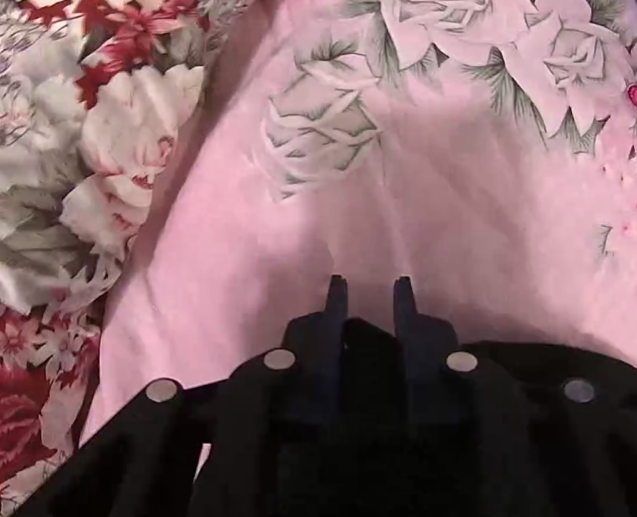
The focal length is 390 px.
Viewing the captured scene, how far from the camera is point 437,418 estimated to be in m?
0.070

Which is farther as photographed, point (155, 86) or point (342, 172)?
point (342, 172)

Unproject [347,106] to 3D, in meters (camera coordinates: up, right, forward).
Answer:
(0.070, 0.013, 0.169)

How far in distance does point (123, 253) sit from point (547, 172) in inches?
7.56

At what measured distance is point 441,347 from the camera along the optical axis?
0.089 metres

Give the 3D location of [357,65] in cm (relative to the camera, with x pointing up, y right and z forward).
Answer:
(9.3, 1.8, 17.1)

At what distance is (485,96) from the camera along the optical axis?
0.159 meters

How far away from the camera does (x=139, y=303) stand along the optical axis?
0.168m

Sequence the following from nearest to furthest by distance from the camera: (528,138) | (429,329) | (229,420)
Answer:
(229,420) < (429,329) < (528,138)

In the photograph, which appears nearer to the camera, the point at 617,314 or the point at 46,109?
the point at 46,109

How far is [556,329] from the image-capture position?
0.448 feet

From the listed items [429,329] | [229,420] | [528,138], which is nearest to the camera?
[229,420]

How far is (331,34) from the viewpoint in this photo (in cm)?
17.7

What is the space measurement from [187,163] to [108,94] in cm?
6.3

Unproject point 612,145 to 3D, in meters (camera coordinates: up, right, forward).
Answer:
(0.050, 0.142, 0.142)

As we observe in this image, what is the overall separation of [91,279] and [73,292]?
0.034ft

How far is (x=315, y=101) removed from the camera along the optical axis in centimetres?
17.1

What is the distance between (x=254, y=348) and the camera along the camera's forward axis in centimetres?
15.6

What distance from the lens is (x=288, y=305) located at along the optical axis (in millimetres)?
157

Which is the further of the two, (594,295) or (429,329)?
(594,295)

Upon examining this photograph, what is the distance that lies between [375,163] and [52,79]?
13.8 cm

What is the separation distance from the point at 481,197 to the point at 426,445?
116 mm

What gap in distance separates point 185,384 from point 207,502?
113 mm
